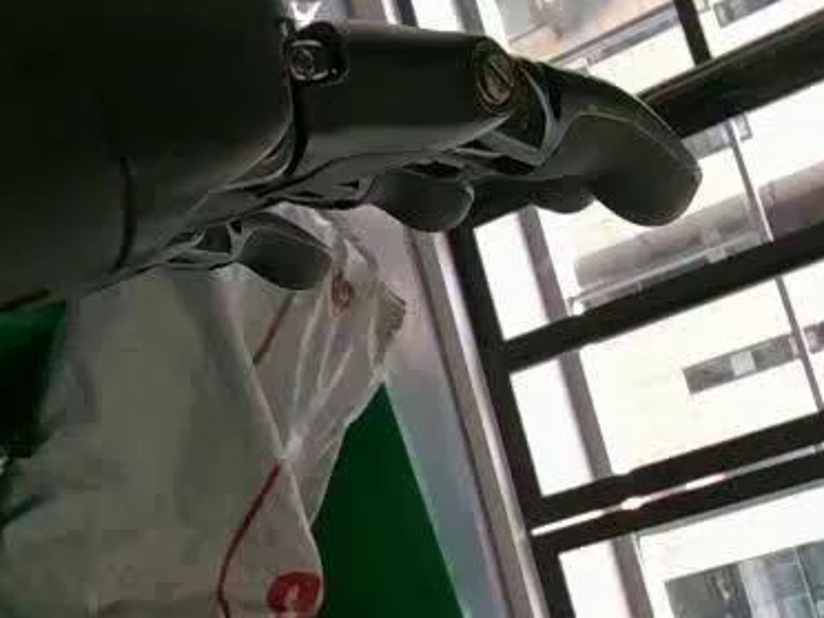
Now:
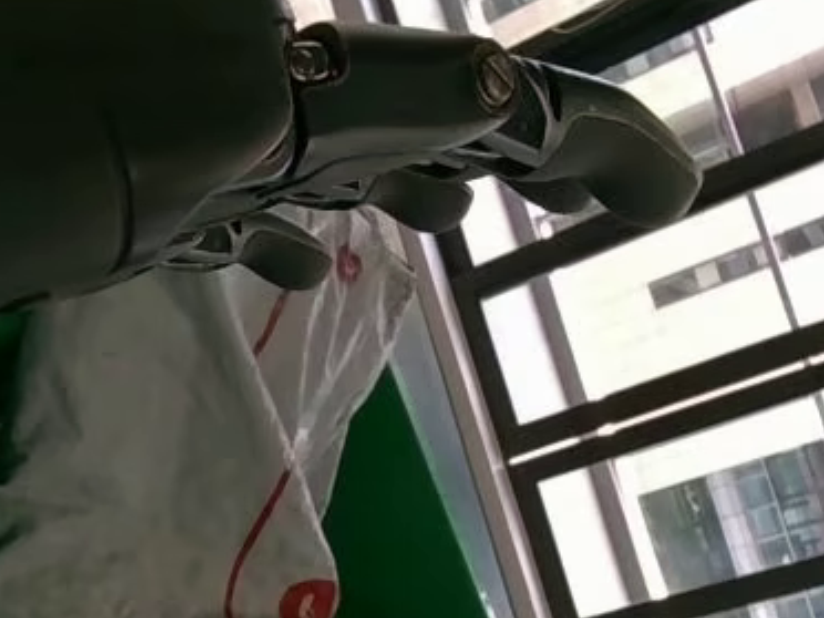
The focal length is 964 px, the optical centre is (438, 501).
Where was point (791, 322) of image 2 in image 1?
[818, 404]
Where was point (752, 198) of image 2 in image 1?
[781, 282]
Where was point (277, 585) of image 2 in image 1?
[267, 574]
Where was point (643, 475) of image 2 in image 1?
[671, 558]
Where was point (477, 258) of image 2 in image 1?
[508, 331]
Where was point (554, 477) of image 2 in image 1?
[576, 549]
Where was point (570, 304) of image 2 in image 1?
[600, 381]
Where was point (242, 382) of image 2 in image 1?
[239, 380]
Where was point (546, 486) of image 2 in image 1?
[567, 558]
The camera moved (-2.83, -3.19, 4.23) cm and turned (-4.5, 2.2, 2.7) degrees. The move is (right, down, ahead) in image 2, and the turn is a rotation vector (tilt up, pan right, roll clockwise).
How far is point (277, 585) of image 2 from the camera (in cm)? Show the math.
In image 1: (267, 574)
Lens distortion: small
With the camera's turn undone = (267, 574) rotated by (4.5, -2.2, -2.7) degrees = (231, 507)
Disparity in y = 507 − 585 = -78 px
Pixels from centre = 507 − 501 = 6 px
Depth = (focal length × move down − pixels from centre × move ahead) ÷ disparity = (964 × (-3.19) − 6 × 4.23) ÷ (-78) = (-3075.16 − 25.38) ÷ (-78) = -3100.54 ÷ (-78) = 39.8 cm
